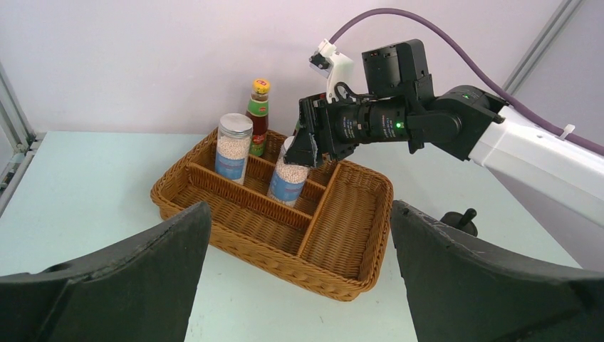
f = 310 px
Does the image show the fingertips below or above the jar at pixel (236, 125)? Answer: In the image, the fingertips are below the jar at pixel (236, 125).
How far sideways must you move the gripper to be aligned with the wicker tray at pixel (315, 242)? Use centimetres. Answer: Should be 2.5 cm to the right.
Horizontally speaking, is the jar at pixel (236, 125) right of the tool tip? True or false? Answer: False
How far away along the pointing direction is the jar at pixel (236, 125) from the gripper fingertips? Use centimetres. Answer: Approx. 31.4 cm.
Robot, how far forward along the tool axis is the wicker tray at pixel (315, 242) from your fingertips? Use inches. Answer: Something like 6.9 in.
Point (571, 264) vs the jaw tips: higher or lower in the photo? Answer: Point (571, 264) is lower in the photo.
